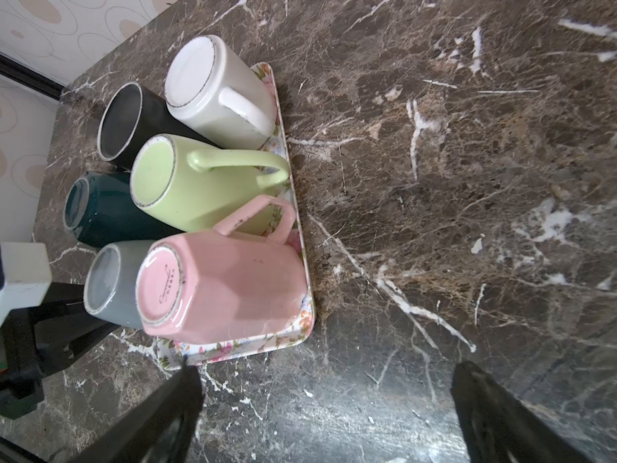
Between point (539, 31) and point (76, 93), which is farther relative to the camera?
point (76, 93)

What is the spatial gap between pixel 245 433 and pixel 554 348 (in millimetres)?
264

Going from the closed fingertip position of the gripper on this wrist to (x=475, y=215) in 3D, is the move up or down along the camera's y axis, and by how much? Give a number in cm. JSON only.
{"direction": "up", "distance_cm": 6.2}

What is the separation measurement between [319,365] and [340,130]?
0.681 ft

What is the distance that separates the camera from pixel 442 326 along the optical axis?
18.4cm

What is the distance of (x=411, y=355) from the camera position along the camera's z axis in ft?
0.629

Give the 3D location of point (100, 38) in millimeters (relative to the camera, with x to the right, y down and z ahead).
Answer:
(-448, -391, 596)

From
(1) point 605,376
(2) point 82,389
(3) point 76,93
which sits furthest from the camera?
(3) point 76,93

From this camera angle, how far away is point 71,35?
594 mm

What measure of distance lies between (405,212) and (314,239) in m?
0.088

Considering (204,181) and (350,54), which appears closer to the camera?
(204,181)

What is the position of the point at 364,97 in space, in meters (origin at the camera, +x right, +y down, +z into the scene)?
(0.057, -0.122, 0.249)

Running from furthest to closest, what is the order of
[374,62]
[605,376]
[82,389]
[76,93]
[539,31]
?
1. [76,93]
2. [82,389]
3. [374,62]
4. [539,31]
5. [605,376]

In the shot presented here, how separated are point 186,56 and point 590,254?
358 millimetres

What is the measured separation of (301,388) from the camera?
0.234 m

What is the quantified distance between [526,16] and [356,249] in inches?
8.53

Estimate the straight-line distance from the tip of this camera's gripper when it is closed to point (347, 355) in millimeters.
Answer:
134

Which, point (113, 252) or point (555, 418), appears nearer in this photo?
point (555, 418)

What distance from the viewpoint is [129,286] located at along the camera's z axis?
0.685 feet

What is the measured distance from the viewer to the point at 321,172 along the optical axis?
261 millimetres

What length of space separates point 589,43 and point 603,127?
0.060 metres

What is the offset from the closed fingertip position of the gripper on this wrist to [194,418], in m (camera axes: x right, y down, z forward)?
(-0.048, 0.012, 0.001)

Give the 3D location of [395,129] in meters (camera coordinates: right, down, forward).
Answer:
(0.080, -0.086, 0.228)

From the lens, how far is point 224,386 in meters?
0.278

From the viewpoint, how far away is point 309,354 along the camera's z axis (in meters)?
0.235

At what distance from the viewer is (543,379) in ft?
0.496

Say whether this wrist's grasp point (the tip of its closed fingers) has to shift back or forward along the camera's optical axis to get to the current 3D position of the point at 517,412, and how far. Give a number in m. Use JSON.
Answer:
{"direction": "back", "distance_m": 0.031}
